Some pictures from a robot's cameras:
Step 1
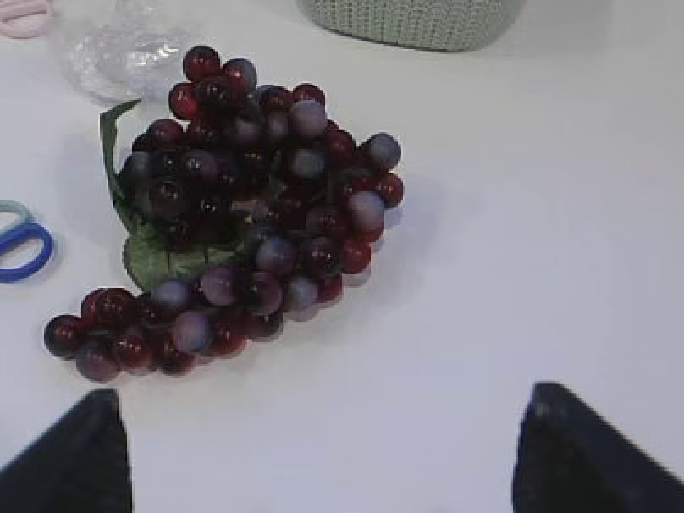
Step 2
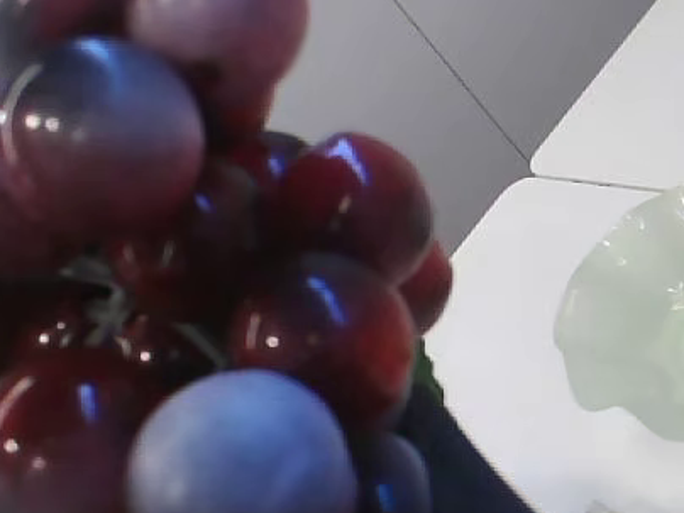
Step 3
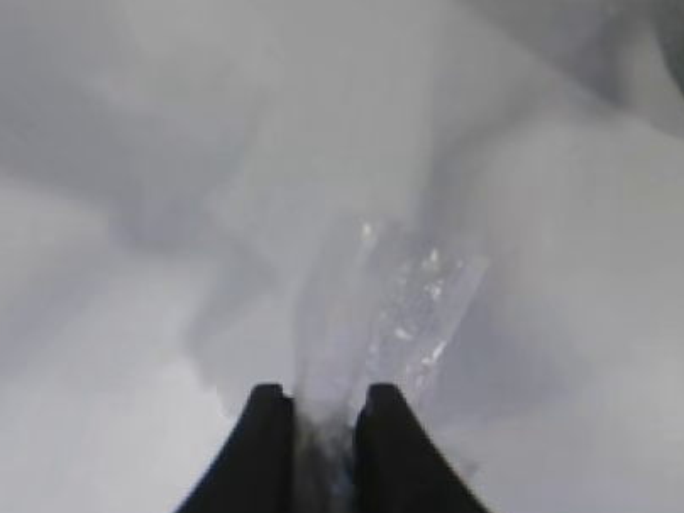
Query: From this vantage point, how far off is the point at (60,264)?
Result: 16.7 cm
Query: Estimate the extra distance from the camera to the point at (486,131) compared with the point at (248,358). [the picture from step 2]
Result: 125.5 cm
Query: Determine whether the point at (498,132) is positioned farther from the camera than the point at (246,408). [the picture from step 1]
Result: yes
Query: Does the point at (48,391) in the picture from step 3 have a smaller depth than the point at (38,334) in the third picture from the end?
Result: yes
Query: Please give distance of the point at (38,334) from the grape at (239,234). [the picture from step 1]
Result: 10.2 cm
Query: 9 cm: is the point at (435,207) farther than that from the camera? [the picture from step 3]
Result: yes
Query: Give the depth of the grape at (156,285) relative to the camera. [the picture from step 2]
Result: 8.3 cm
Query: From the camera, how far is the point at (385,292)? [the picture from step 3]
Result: 17.6 cm
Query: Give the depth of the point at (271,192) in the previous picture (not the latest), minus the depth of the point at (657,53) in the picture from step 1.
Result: -43.3 cm
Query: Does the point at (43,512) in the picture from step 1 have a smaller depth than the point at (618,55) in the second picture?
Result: yes
